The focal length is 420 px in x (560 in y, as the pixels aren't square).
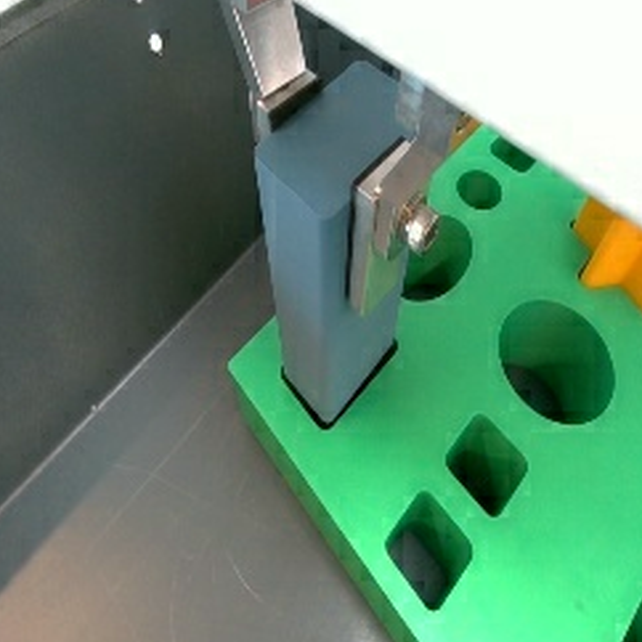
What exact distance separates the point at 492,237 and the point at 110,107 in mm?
215

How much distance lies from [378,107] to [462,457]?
14.2cm

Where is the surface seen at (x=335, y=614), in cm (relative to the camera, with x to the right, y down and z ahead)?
(0.7, 10.9, 20.3)

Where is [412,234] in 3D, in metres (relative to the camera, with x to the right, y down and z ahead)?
(0.024, -0.017, 0.112)

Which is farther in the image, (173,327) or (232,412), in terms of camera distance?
(173,327)

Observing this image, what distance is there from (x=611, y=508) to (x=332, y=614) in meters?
0.129

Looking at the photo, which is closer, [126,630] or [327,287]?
[327,287]

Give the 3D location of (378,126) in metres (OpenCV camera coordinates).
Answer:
(0.017, -0.043, 0.121)

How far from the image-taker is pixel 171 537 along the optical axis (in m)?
0.221

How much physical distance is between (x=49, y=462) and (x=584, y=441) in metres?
0.287

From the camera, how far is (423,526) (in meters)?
0.200

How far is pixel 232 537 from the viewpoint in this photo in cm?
22.0

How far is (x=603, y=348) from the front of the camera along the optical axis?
20.6 centimetres

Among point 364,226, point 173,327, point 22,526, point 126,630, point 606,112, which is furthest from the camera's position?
point 173,327

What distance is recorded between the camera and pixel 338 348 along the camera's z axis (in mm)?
152

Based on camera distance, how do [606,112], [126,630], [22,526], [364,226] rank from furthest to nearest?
[22,526]
[126,630]
[364,226]
[606,112]

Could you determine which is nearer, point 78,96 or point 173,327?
point 78,96

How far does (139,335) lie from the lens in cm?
26.6

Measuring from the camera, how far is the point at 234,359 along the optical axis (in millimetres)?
209

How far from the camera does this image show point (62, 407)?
0.242m

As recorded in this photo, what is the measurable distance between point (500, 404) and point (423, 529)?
0.058 metres

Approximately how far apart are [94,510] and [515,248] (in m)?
0.262

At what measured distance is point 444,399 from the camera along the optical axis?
7.71 inches
